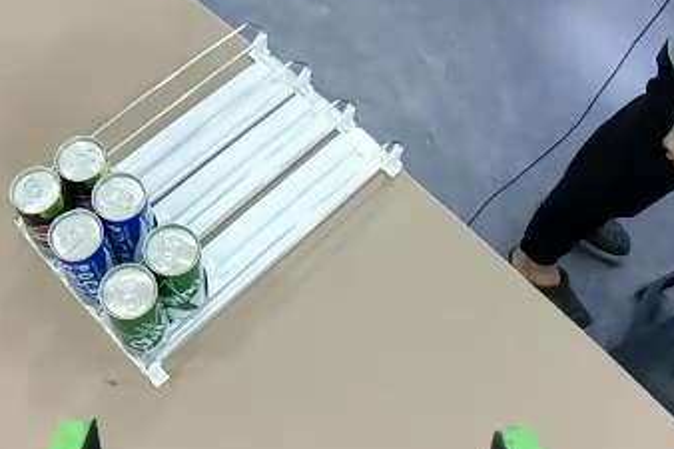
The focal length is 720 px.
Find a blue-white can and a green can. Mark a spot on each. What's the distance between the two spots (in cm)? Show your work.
Blue-white can: pixel (76, 234), depth ≈ 63.3 cm
Green can: pixel (130, 292), depth ≈ 61.5 cm
Offset in the image plane ≈ 7.4 cm
Depth offset = 63.3 − 61.5 = 1.8 cm
Straight-line distance = √(offset in the image plane² + depth offset²) = √(7.4² + 1.8²) = 7.6 cm
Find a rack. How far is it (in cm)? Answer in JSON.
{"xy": [254, 164], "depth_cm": 82.7}
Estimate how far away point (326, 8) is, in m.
2.063
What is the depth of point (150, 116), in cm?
85.5
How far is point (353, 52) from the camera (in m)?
2.005
